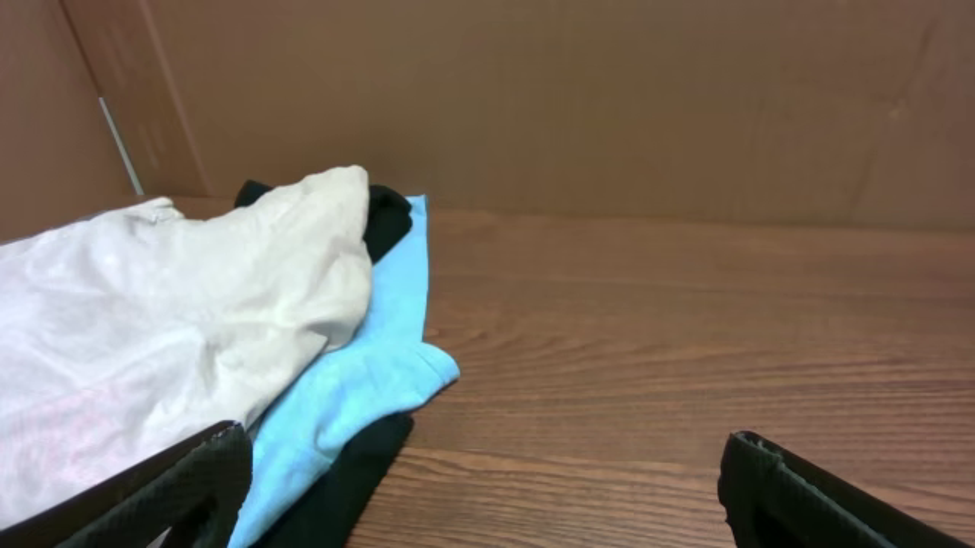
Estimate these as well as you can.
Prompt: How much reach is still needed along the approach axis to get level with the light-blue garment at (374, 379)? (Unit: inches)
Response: 7.5

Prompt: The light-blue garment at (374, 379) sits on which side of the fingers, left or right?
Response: left

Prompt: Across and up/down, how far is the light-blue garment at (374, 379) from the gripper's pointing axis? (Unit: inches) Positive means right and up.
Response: (-3.0, -5.2)

